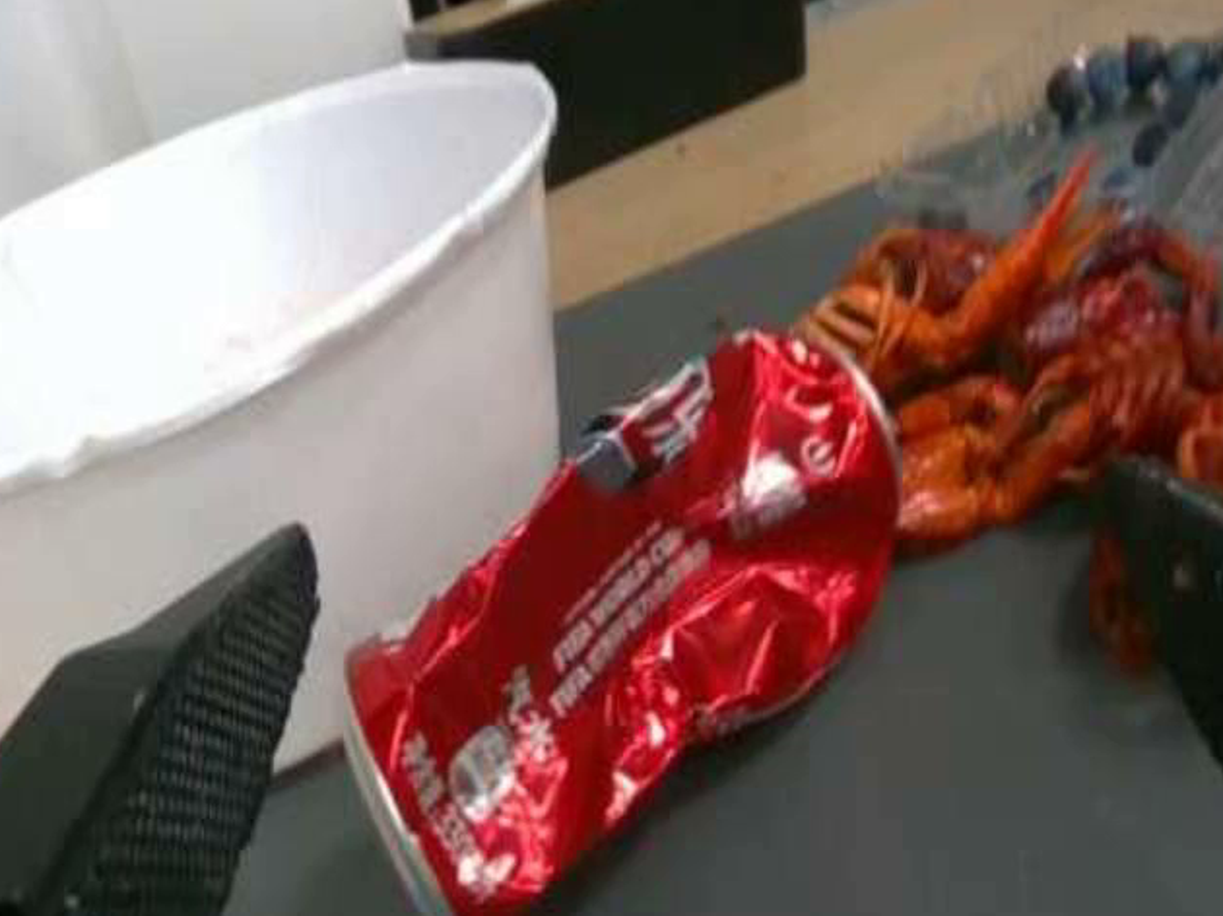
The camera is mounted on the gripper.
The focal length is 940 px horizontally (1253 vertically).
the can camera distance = 19 cm
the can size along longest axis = 13 cm
